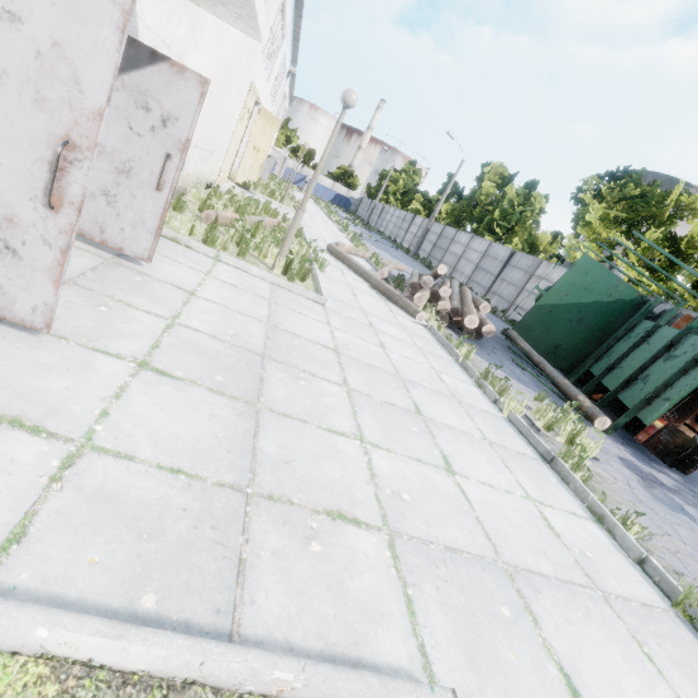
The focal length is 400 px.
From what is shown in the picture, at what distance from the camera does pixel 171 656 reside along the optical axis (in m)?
1.47

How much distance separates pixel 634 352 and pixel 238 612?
39.5ft

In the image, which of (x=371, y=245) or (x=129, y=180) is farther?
(x=371, y=245)

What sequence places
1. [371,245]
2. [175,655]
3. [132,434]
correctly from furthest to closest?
1. [371,245]
2. [132,434]
3. [175,655]

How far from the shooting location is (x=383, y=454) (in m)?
3.72

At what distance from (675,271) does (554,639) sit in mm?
24036

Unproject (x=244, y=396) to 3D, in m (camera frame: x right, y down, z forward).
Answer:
(-0.90, 0.40, 3.45)

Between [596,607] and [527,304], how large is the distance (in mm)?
21147

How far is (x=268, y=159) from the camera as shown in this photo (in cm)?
3553

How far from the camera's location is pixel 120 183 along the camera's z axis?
4431 millimetres

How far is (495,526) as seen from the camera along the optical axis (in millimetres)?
3555

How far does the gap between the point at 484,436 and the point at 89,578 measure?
15.2 feet

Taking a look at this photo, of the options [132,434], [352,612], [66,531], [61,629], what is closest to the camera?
[61,629]

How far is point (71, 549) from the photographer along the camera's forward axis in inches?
68.1

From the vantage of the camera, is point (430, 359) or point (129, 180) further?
point (430, 359)

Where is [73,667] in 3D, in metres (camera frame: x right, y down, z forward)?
(-0.97, 1.12, 1.41)

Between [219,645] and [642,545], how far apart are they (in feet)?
16.3

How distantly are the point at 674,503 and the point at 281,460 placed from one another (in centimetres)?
692

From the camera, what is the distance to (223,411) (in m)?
3.12

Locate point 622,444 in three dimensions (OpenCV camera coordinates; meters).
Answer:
(5.66, 1.96, 8.74)

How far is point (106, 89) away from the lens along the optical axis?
2233mm

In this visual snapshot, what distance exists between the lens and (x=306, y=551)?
2343mm

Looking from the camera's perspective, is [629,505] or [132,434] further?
[629,505]
